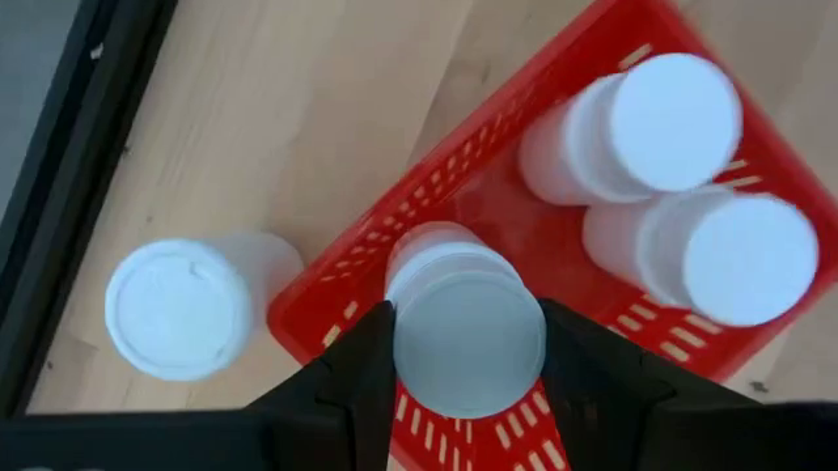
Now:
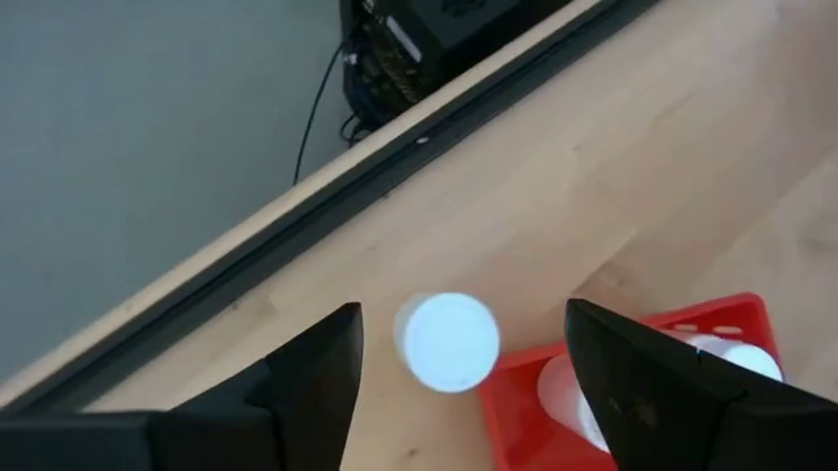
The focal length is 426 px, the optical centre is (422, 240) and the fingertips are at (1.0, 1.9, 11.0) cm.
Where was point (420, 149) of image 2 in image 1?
[102, 65]
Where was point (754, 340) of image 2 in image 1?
[670, 47]
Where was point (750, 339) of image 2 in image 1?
[665, 49]
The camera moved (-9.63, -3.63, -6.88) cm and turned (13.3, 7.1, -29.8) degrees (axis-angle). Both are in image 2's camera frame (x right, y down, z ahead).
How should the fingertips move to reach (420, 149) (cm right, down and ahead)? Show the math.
In image 1: (102, 65)
Lens distortion: small
Corrected for the turn = (102, 65) rotated by (-13.3, -7.1, 29.8) degrees = (162, 17)
Disparity in x = 162 − 420 = -258 px
Pixels from centre = 162 − 422 = -260 px
Depth = (focal length × move right − pixels from centre × move ahead) ÷ disparity = (426 × (-9.63) − (-260) × (-6.88)) ÷ (-258) = (-4102.38 − 1788.8) ÷ (-258) = -5891.18 ÷ (-258) = 22.8 cm
Right of the camera = (x − centre x) × depth ÷ focal length = (420 − 422) × 22.8 ÷ 426 = -0.1 cm
Down from the camera = (y − centre y) × depth ÷ focal length = (149 − 240) × 22.8 ÷ 426 = -4.9 cm
From the fingertips = (right, down, depth) − fingertips = (-0.1, -4.9, 22.8) − (1.0, 1.9, 11.0) = (-1.1, -6.8, 11.8) cm
If I closed now, would that point be between the fingertips? no
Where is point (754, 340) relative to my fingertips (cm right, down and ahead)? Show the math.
In image 1: (670, 47)
Lens distortion: small
Corrected for the turn = (670, 47) rotated by (-13.3, -7.1, 29.8) degrees = (629, 278)
Disparity in x = 629 − 754 = -125 px
Pixels from centre = 629 − 422 = 207 px
Depth = (focal length × move right − pixels from centre × move ahead) ÷ disparity = (426 × (-9.63) − 207 × (-6.88)) ÷ (-125) = (-4102.38 − (-1424.16)) ÷ (-125) = -2678.22 ÷ (-125) = 21.4 cm
Right of the camera ≈ 16.9 cm
Down from the camera ≈ 5.1 cm
From the fingertips = (right, down, depth) − fingertips = (16.9, 5.1, 21.4) − (1.0, 1.9, 11.0) = (15.9, 3.2, 10.4) cm
If I closed now, would that point be between the fingertips? no
